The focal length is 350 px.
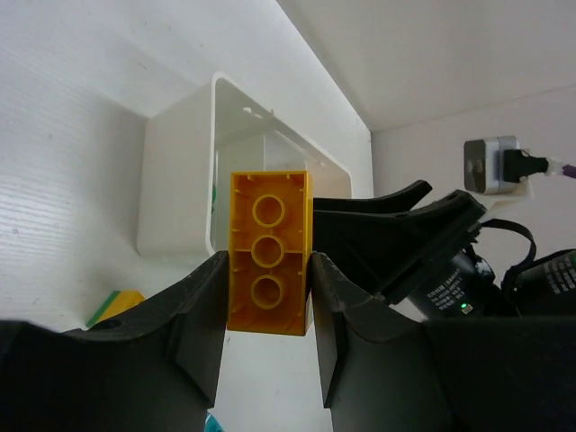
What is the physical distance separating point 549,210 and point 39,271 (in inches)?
35.20

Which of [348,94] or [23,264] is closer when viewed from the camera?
[23,264]

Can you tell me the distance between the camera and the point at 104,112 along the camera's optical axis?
275mm

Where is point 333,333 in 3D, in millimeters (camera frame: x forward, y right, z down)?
(82, 10, 26)

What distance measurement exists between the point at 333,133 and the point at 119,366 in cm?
70.0

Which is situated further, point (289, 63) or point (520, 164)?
point (289, 63)

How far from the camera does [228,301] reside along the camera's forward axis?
13.2cm

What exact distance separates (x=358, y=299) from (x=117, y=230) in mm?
236

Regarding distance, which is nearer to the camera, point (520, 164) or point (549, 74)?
point (520, 164)

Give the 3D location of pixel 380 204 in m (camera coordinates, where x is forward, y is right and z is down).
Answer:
(0.300, 0.077, -0.014)

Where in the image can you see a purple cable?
(567, 169)

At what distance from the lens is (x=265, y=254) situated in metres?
0.138

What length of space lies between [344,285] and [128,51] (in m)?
0.300

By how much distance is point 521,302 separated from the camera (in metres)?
0.236

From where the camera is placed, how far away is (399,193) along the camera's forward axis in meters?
0.302

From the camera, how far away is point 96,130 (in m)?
0.267

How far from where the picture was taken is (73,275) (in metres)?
0.240

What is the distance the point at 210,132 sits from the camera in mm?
243
